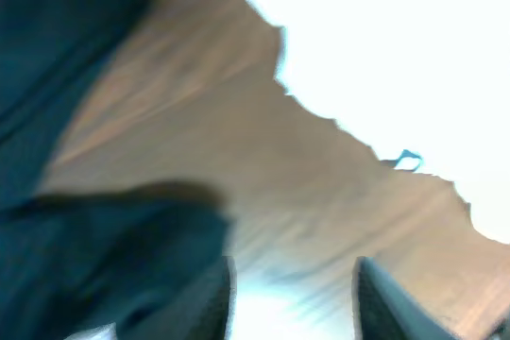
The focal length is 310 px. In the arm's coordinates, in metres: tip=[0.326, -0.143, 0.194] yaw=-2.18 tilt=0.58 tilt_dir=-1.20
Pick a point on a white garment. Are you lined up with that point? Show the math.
White garment: at (395, 66)
Going straight down, the gripper lands at: (219, 214)
Error right in the image ≈ 0.188 m
Error up in the image ≈ 0.162 m
Image right, in the arm's axes = (cos(yaw), sin(yaw)) = (cos(-2.18), sin(-2.18)) = (-0.572, -0.820)
Image up, in the arm's axes = (-sin(yaw), cos(yaw)) = (0.820, -0.572)
Move = error right * image right + error up * image up = 0.188 * (-0.572, -0.820) + 0.162 * (0.820, -0.572) = (0.025, -0.247) m
Goal = tip + move = (0.326, -0.143) + (0.025, -0.247) = (0.351, -0.390) m
Length of the move = sqrt(0.025^2 + (-0.247)^2) = 0.248 m
Lined up (within 0.02 m)? 0.248 >= 0.02, so no
